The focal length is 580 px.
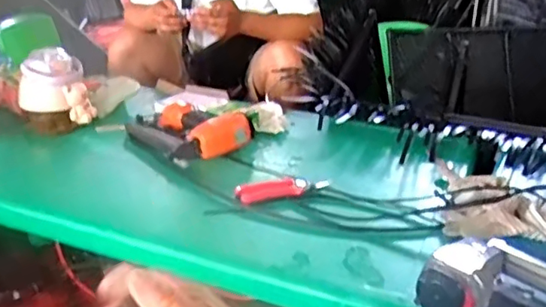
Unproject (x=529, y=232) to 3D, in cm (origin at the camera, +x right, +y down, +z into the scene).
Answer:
(33.8, 10.3, 76.8)

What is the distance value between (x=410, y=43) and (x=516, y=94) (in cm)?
45.9

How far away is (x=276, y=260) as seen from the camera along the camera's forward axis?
73.4 cm

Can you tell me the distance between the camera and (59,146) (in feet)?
3.561

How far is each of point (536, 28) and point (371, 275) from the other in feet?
5.116

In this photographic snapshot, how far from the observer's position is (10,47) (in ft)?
6.702

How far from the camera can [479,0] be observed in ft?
6.649

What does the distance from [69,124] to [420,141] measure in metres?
0.669

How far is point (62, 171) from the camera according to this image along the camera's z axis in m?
1.005

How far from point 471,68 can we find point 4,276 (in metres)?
1.648

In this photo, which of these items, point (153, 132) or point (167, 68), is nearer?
point (153, 132)

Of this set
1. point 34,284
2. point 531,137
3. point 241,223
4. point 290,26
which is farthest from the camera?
point 290,26

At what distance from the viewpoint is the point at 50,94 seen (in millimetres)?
1068

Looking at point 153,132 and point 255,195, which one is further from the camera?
point 153,132

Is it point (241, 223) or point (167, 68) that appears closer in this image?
point (241, 223)

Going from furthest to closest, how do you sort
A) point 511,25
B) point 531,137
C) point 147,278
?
point 511,25
point 531,137
point 147,278

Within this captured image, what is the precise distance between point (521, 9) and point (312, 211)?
148.7 cm

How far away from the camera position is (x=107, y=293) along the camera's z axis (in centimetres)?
40.4

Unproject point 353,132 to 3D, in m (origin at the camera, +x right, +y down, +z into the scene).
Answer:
(0.158, -0.041, 1.154)

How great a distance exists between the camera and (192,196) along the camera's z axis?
0.874 meters

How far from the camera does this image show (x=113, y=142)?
109.6cm

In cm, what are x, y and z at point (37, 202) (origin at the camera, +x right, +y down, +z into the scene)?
(-37.0, 7.6, 91.6)

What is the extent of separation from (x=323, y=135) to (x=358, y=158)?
9.0cm
